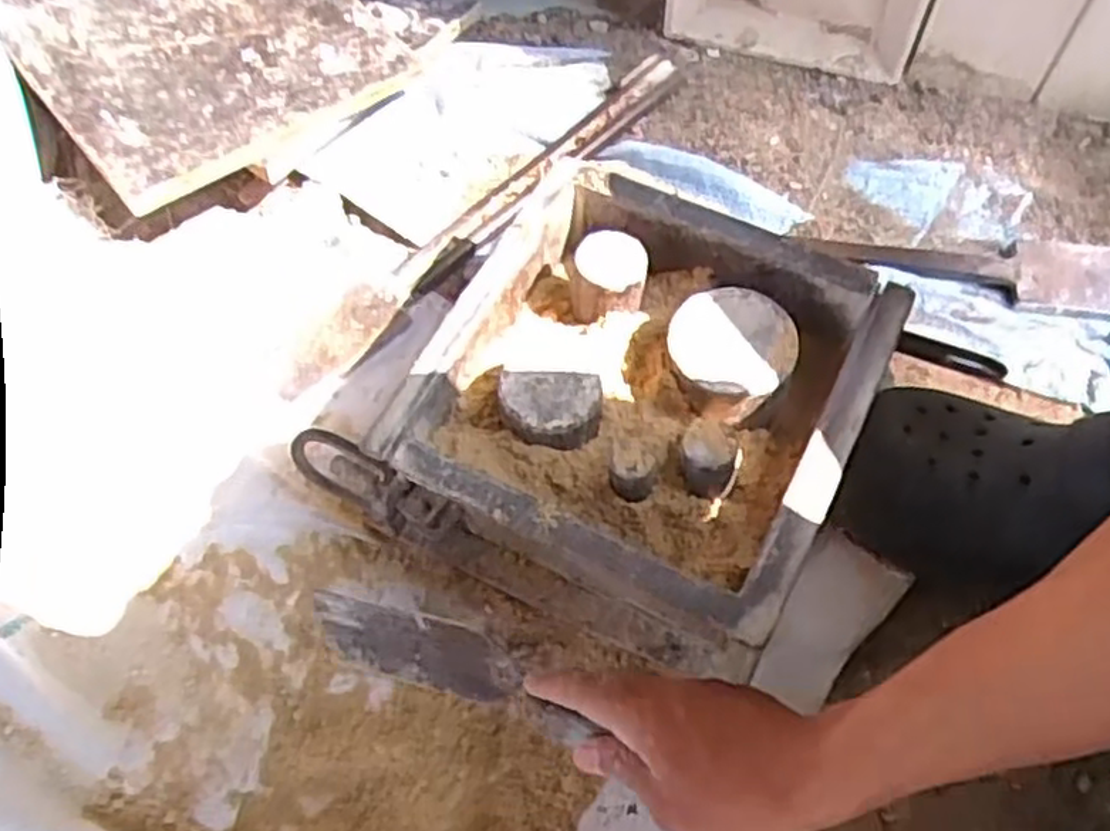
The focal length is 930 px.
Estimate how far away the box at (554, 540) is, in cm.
54.9
